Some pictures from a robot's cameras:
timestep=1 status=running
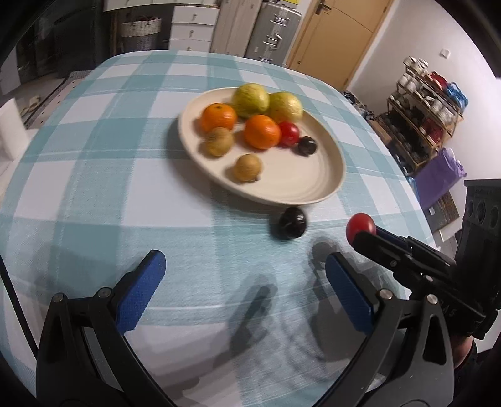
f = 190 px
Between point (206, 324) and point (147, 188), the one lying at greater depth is point (147, 188).
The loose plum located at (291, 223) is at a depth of 15.2 centimetres.
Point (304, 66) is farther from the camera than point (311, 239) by 171.2 centimetres.
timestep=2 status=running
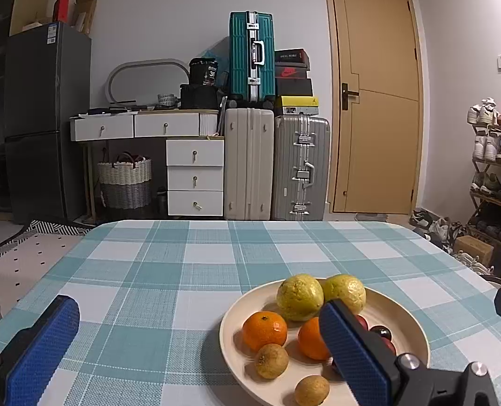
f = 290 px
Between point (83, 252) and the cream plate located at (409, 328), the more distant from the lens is point (83, 252).
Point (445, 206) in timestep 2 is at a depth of 212.2 centimetres.
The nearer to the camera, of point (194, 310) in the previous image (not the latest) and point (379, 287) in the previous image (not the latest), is point (194, 310) in the previous image (not the latest).
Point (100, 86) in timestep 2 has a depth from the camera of 193.8 centimetres.
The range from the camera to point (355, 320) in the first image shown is 6.6 centimetres.
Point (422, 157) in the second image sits 237.5 centimetres from the camera.
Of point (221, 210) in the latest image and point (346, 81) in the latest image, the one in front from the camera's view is point (221, 210) in the latest image.
